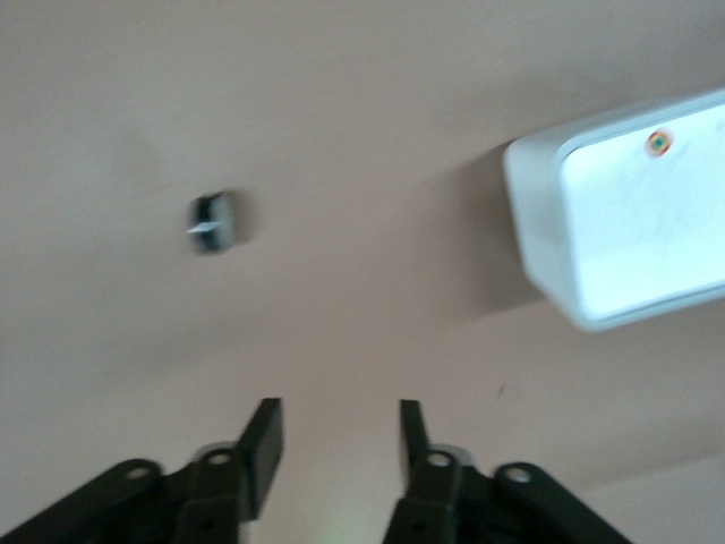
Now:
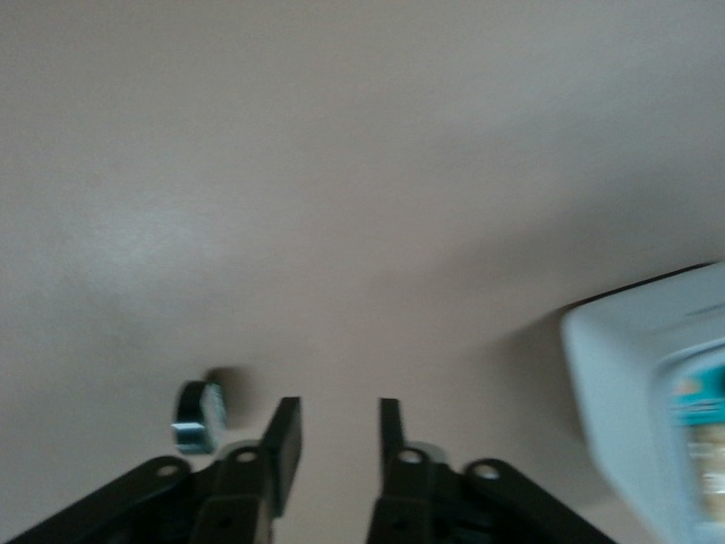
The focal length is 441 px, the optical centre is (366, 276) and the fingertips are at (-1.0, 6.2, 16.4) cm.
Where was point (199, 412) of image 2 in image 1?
[214, 217]
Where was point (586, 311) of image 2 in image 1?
[522, 140]
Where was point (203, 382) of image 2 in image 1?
[215, 196]
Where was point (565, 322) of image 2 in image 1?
[506, 154]
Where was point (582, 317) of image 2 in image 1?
[519, 144]
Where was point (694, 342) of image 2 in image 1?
[581, 131]
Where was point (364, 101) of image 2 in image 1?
out of view
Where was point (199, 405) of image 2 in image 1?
[213, 212]
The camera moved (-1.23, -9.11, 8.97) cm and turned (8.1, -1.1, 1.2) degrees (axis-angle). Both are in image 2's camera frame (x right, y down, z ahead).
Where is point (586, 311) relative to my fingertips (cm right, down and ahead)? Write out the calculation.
Match in image 1: (522, 140)
Lens distortion: small
Corrected for the turn = (522, 140) rotated by (-8.1, 1.1, -1.2) degrees = (524, 202)
Parallax in y = 202 − 311 = -109 px
Pixels from centre = 202 − 276 = -74 px
Depth = (focal length × move down − pixels from centre × move ahead) / parallax = (441 × (-9.11) − (-74) × 8.97) / (-109) = (-4017.51 − (-663.78)) / (-109) = -3353.73 / (-109) = 30.8 cm
Right of the camera = (x − centre x) × depth / focal length = (586 − 366) × 30.8 / 441 = 15.4 cm
Down from the camera = (y − centre y) × depth / focal length = (311 − 276) × 30.8 / 441 = 2.4 cm
From the fingertips = (right, down, depth) − fingertips = (15.4, 2.4, 30.8) − (-1.0, 6.2, 16.4) = (16.4, -3.8, 14.4) cm
Is that point where the fingertips would close? no
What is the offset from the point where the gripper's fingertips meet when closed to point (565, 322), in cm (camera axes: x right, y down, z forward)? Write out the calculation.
Match in image 1: (506, 154)
Lens distortion: small
Corrected for the turn = (506, 154) rotated by (-8.1, 1.1, -1.2) degrees = (509, 216)
Parallax in y = 216 − 322 = -106 px
Pixels from centre = 216 − 276 = -60 px
Depth = (focal length × move down − pixels from centre × move ahead) / parallax = (441 × (-9.11) − (-60) × 8.97) / (-106) = (-4017.51 − (-538.2)) / (-106) = -3479.31 / (-106) = 32.8 cm
Right of the camera ≈ 15.0 cm
Down from the camera ≈ 3.4 cm
From the fingertips = (right, down, depth) − fingertips = (15.0, 3.4, 32.8) − (-1.0, 6.2, 16.4) = (16.0, -2.8, 16.4) cm
Is that point where the fingertips would close? no
